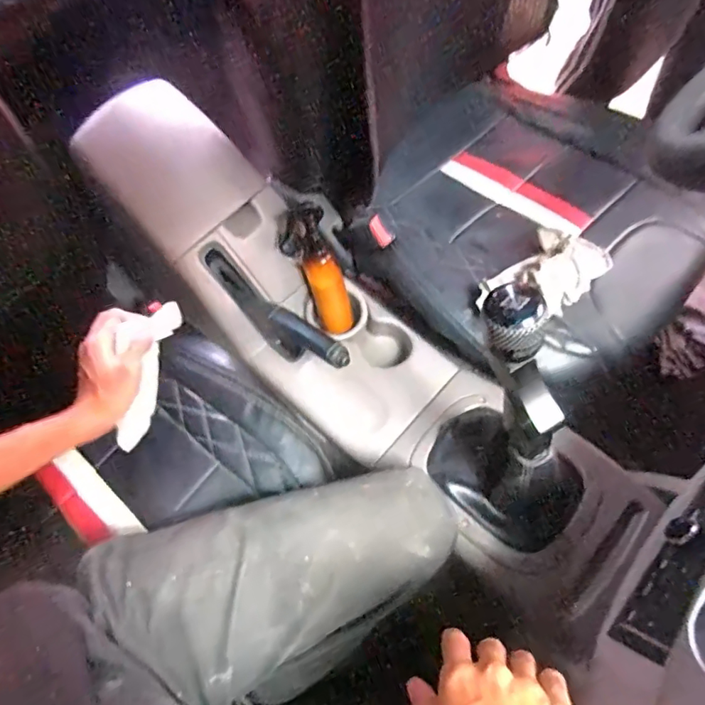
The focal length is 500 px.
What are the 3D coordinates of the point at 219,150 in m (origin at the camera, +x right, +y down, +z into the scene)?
(-0.171, -0.260, 0.648)

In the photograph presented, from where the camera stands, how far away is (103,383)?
548mm

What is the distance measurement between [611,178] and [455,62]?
12.83 inches

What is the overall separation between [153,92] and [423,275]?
43.5 cm

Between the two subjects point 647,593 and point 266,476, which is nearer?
point 647,593

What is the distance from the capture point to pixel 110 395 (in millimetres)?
546

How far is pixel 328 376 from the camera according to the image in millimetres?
713

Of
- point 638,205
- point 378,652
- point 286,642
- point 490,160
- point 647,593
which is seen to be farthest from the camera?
point 490,160

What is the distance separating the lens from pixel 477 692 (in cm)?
29.1

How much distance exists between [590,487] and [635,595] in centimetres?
22.2

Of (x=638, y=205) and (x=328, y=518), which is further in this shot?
(x=638, y=205)

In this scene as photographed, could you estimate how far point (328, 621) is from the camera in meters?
0.503

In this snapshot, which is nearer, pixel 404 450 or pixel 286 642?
pixel 286 642

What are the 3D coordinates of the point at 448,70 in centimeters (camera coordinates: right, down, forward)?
(16.3, -48.0, 85.5)

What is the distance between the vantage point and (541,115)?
2.775 feet

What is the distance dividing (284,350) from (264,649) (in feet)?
1.226

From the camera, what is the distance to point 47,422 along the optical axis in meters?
0.505

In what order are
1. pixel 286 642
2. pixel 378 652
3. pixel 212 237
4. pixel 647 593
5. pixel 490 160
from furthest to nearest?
pixel 490 160, pixel 212 237, pixel 378 652, pixel 286 642, pixel 647 593

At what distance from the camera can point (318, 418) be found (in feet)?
2.337

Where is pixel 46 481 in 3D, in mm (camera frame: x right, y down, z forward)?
(-364, 154, 600)

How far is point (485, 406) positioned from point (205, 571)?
1.252 feet

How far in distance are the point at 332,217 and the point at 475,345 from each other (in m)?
0.299

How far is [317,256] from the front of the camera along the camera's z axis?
68.8 cm
